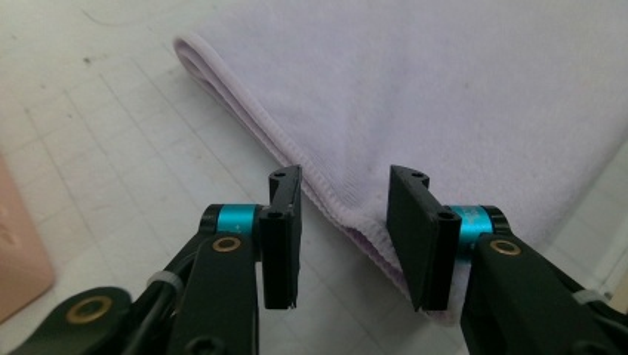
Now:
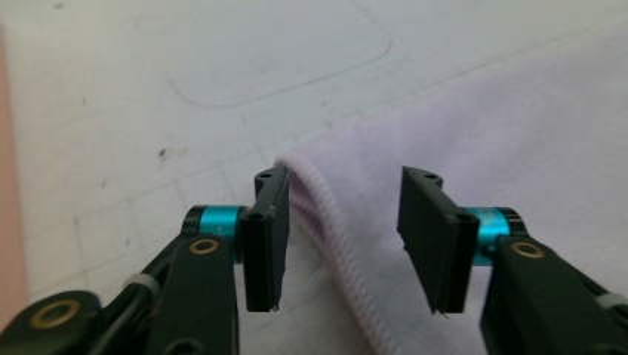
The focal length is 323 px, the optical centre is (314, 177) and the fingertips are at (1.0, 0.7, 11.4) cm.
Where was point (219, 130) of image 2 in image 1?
[131, 39]
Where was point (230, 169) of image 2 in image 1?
[144, 61]
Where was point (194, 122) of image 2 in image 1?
[110, 36]
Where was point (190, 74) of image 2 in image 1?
[101, 5]
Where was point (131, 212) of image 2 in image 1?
[69, 99]
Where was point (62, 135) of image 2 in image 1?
[2, 61]
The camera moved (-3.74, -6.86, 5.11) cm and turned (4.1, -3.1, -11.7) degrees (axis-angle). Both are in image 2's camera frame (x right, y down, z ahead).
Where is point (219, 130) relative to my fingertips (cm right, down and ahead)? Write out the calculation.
Same point in image 1: (131, 39)
Lens distortion: small
Corrected for the turn = (131, 39) rotated by (-4.1, 3.1, 11.7) degrees = (186, 38)
Shift in y = 38 - 130 = -92 px
Pixels from centre = 38 - 177 = -139 px
Depth = (focal length · move down - pixels from centre · move ahead) / shift = (323 · (-6.86) - (-139) · 5.11) / (-92) = (-2215.78 - (-710.29)) / (-92) = -1505.49 / (-92) = 16.4 cm
Right of the camera = (x - centre x) · depth / focal length = (219 - 314) · 16.4 / 323 = -4.8 cm
Down from the camera = (y - centre y) · depth / focal length = (130 - 177) · 16.4 / 323 = -2.4 cm
Offset = (right, down, depth) - fingertips = (-4.8, -2.4, 16.4) - (1.0, 0.7, 11.4) = (-5.8, -3.1, 5.0) cm
Between the fingers? no
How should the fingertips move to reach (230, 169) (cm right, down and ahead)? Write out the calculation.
Same point in image 1: (144, 61)
Lens distortion: small
Corrected for the turn = (144, 61) rotated by (-4.1, 3.1, 11.7) degrees = (193, 60)
Shift in y = 60 - 169 = -109 px
Pixels from centre = 60 - 177 = -117 px
Depth = (focal length · move down - pixels from centre · move ahead) / shift = (323 · (-6.86) - (-117) · 5.11) / (-109) = (-2215.78 - (-597.87)) / (-109) = -1617.91 / (-109) = 14.8 cm
Right of the camera = (x - centre x) · depth / focal length = (230 - 314) · 14.8 / 323 = -3.8 cm
Down from the camera = (y - centre y) · depth / focal length = (169 - 177) · 14.8 / 323 = -0.4 cm
Offset = (right, down, depth) - fingertips = (-3.8, -0.4, 14.8) - (1.0, 0.7, 11.4) = (-4.8, -1.1, 3.4) cm
Between the fingers? no
